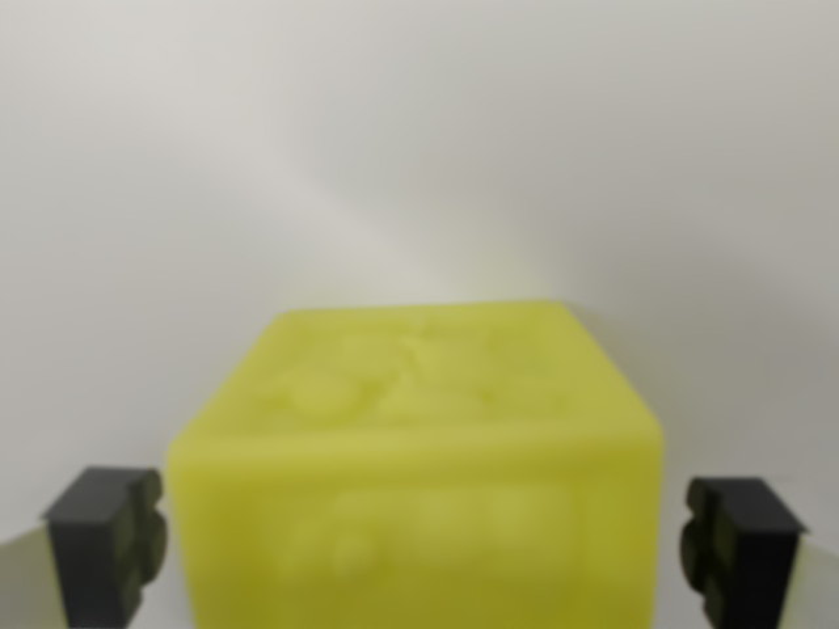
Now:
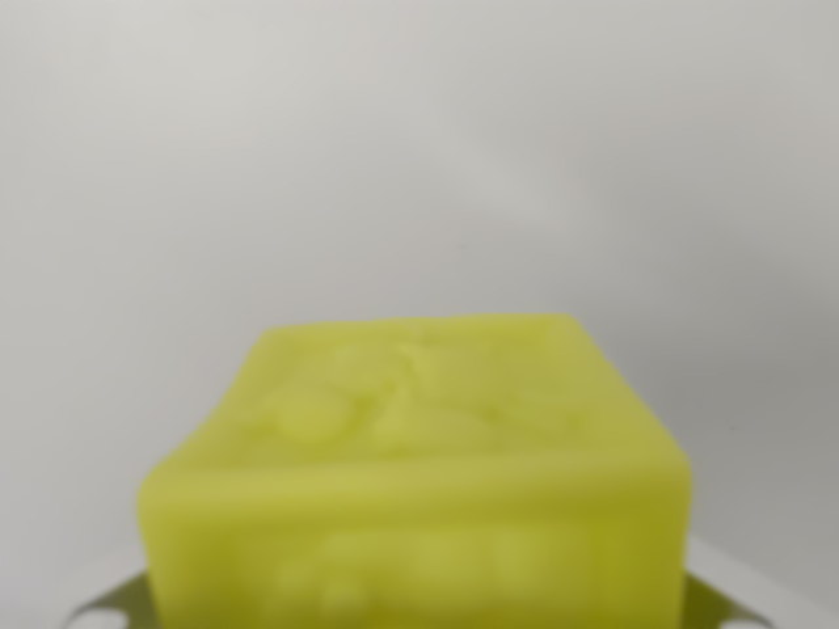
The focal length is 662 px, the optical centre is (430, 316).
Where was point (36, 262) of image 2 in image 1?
out of view
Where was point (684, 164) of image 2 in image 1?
out of view
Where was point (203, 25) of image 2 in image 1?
out of view
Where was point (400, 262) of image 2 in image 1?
hidden
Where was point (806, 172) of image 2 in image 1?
out of view
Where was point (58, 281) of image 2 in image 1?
out of view
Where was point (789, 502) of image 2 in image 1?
out of view
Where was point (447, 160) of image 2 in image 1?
[473, 203]
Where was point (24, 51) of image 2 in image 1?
out of view
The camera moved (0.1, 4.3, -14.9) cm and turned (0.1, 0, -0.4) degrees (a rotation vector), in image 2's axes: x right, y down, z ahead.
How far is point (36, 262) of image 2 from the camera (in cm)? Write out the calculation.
Same point in image 1: out of view, so can't triangulate
Estimated depth ≈ 27.5 cm
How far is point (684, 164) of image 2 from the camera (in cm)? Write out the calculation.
Same point in image 1: out of view, so can't triangulate
Estimated depth ≈ 26.4 cm
